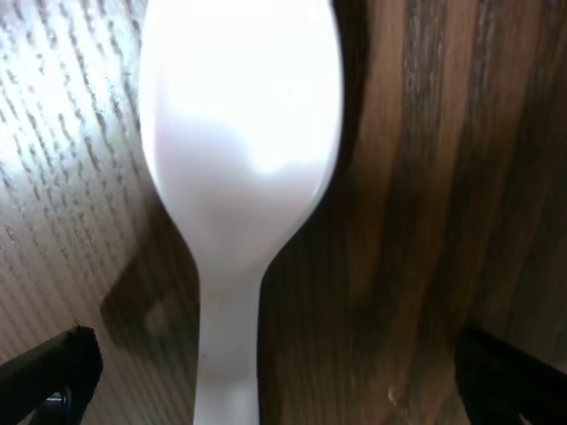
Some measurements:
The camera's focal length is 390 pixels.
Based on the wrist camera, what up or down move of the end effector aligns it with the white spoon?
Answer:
up: 2.5 inches
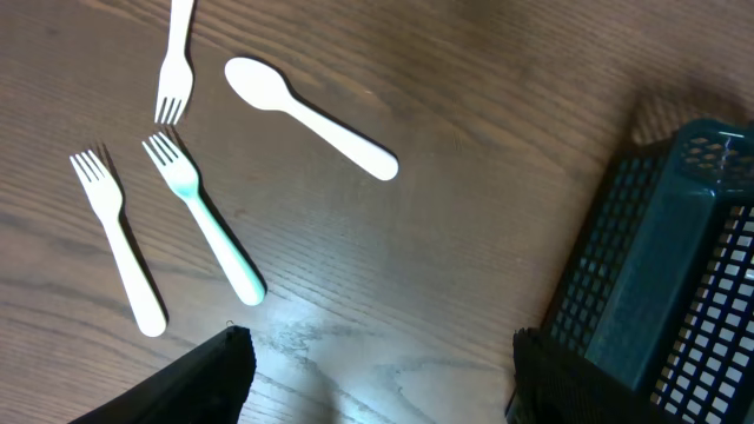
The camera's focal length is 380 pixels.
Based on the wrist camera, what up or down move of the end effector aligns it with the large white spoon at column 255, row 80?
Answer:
up: 1.3 inches
